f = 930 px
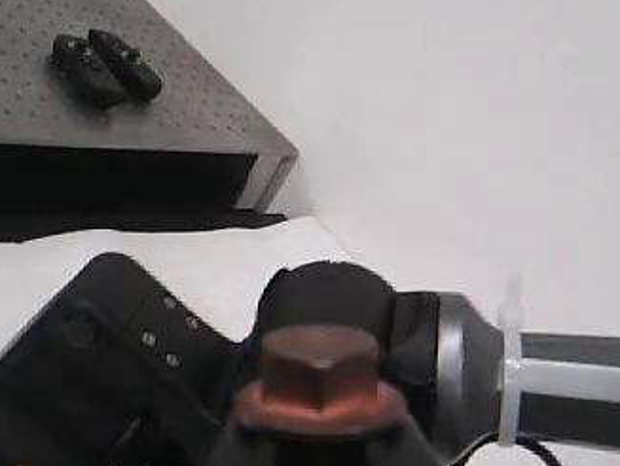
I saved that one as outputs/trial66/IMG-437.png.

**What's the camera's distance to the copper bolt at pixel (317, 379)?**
10.2 centimetres

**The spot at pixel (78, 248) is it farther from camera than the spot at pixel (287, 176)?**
no

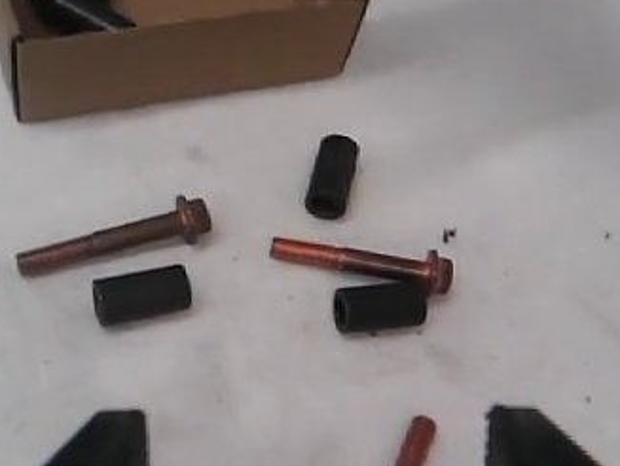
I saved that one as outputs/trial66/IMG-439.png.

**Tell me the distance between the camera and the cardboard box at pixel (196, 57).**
38.4 centimetres

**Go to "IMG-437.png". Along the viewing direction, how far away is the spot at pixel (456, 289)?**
92.2 centimetres

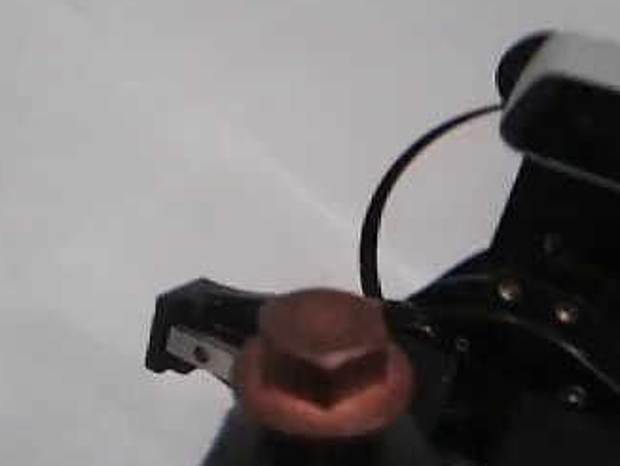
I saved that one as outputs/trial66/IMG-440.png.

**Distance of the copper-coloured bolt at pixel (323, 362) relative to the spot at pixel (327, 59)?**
64.7 centimetres

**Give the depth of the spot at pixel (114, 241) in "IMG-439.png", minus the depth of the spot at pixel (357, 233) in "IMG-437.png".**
-65.0 centimetres

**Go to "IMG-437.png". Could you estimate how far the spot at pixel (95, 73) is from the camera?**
87.0 centimetres

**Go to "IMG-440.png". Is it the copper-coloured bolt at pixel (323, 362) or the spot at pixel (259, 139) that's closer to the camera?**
the copper-coloured bolt at pixel (323, 362)

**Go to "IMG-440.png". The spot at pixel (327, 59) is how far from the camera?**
72.3 centimetres

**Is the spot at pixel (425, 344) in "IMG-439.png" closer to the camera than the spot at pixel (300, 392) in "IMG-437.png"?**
no

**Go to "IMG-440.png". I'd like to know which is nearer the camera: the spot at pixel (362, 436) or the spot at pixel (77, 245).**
the spot at pixel (362, 436)

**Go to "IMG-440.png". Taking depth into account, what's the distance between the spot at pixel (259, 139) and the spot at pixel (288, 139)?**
2.5 centimetres

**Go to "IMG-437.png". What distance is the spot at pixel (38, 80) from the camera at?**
85.2 centimetres

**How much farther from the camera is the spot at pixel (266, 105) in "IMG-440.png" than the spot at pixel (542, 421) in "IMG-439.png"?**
63.8 centimetres

